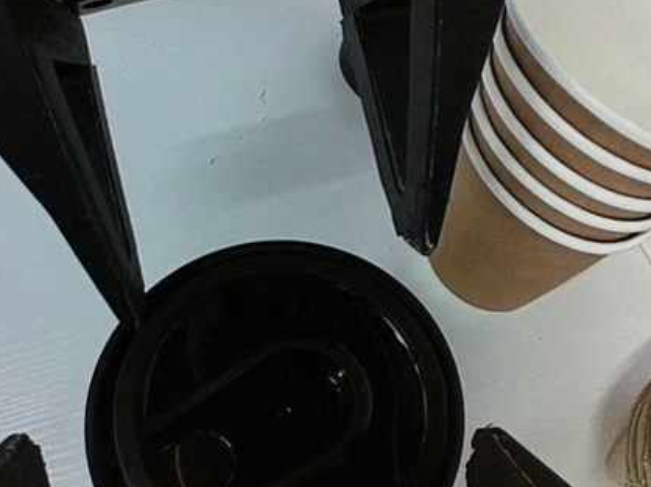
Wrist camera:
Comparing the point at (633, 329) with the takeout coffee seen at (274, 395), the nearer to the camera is the takeout coffee seen at (274, 395).
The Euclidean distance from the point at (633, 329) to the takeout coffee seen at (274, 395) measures 23 cm.
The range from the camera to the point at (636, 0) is 15 cm.
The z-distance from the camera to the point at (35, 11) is 8 cm.
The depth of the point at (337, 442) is 11 cm.
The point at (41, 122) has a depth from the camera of 8 cm.
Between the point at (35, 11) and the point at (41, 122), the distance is 2 cm.
